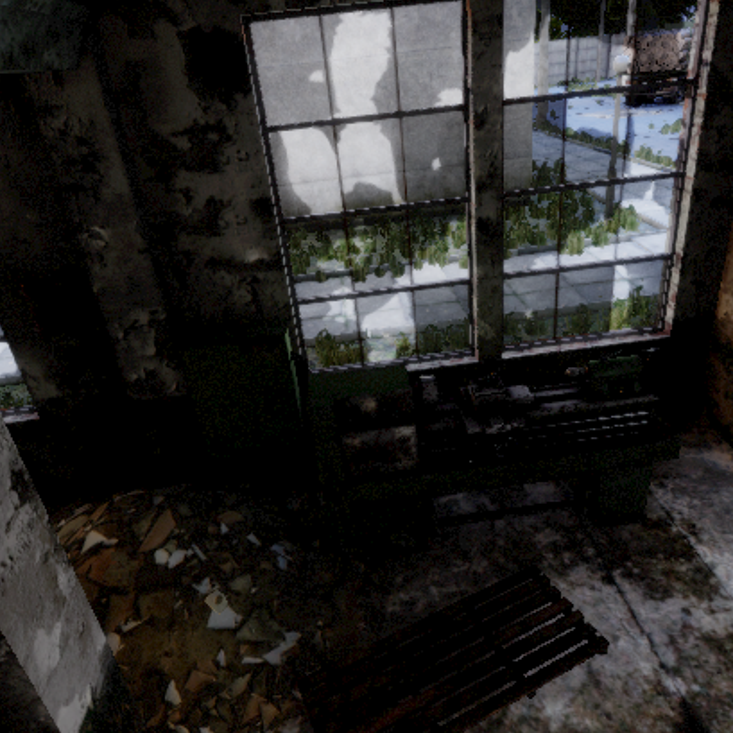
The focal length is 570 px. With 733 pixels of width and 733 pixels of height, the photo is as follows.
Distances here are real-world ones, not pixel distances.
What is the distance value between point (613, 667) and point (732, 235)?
3.91 m

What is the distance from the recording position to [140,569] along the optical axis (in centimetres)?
439

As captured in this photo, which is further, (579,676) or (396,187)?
(396,187)

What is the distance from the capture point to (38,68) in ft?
11.4

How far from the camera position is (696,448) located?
5734mm

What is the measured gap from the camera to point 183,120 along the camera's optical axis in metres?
4.49

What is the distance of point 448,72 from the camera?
13417 millimetres

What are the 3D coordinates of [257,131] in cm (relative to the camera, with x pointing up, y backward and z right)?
(190, -456, -87)

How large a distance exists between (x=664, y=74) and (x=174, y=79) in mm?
33004

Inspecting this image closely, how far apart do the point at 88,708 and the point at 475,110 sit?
474 cm

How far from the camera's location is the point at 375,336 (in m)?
8.94

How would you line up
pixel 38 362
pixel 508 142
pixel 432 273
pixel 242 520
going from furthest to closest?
pixel 508 142
pixel 432 273
pixel 38 362
pixel 242 520

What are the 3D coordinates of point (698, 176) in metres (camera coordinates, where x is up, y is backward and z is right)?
(1.70, -4.98, 2.95)

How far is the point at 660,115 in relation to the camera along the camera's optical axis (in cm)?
2774

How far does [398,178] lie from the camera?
571 inches

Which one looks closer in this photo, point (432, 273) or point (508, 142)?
point (432, 273)

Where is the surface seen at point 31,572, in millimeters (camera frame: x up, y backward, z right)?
(-913, -2621, -1493)

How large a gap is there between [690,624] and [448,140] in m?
12.5

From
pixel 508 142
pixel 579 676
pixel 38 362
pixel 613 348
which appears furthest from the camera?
pixel 508 142

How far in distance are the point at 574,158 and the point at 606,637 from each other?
19571 mm

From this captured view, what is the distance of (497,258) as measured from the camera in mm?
5215

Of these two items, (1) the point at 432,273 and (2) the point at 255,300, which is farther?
(1) the point at 432,273

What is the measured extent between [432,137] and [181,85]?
1080 cm
